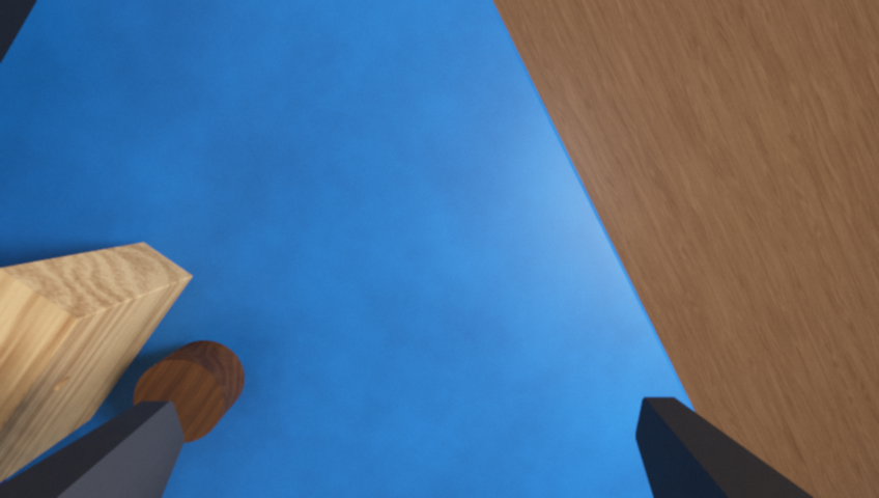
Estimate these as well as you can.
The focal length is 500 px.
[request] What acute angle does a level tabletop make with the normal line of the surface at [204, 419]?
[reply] Approximately 90 deg.
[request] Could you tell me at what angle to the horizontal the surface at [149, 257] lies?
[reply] Approximately 90 deg.
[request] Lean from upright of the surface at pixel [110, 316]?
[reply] Approximately 0 deg.
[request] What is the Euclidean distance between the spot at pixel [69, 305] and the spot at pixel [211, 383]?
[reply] Approximately 7.3 centimetres.
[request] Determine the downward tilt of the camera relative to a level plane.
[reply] Approximately 83 deg.
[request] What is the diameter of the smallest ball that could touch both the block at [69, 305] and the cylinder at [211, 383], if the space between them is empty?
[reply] Approximately 1.4 centimetres.
